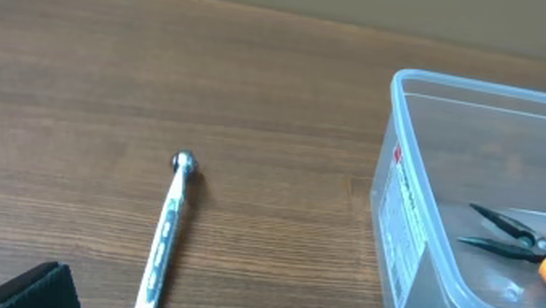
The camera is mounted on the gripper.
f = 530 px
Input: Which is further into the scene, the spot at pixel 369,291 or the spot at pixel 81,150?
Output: My answer is the spot at pixel 81,150.
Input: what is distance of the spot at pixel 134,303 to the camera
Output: 0.282 metres from the camera.
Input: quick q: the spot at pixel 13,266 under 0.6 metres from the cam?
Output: yes
